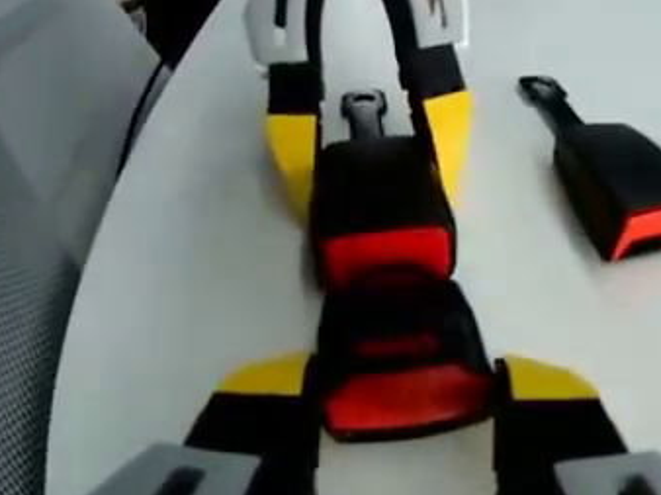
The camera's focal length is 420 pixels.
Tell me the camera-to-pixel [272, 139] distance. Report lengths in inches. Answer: 6.6 inches
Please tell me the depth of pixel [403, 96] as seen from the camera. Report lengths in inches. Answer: 9.7 inches
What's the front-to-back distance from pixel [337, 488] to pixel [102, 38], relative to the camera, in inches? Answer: 6.2 inches
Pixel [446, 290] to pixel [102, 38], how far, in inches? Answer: 12.7 inches
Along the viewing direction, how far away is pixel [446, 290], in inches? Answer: 5.1 inches
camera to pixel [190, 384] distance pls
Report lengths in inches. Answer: 5.6 inches
